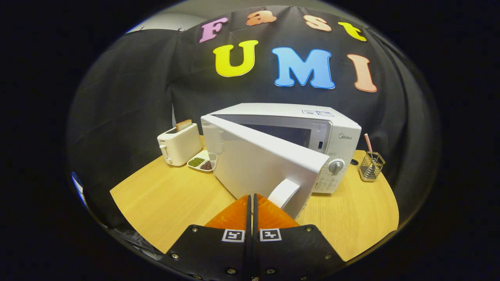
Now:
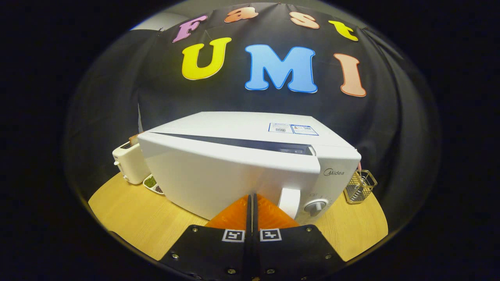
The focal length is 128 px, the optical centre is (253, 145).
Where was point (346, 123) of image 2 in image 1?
[360, 115]
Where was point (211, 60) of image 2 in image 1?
[243, 60]
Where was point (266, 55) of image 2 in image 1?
[290, 57]
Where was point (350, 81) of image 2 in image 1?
[362, 79]
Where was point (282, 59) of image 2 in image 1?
[304, 60]
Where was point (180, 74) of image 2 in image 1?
[214, 71]
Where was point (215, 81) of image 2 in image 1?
[247, 78]
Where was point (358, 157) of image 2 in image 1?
[358, 127]
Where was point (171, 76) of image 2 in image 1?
[205, 73]
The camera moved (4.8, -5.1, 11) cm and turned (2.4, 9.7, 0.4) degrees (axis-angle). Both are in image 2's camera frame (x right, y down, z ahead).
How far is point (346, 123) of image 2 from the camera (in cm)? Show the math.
In image 1: (360, 115)
Lens distortion: too large to triangulate
Depth ≈ 50.2 cm
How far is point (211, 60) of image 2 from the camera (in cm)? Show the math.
In image 1: (243, 60)
Lens distortion: too large to triangulate
Depth ≈ 51.0 cm
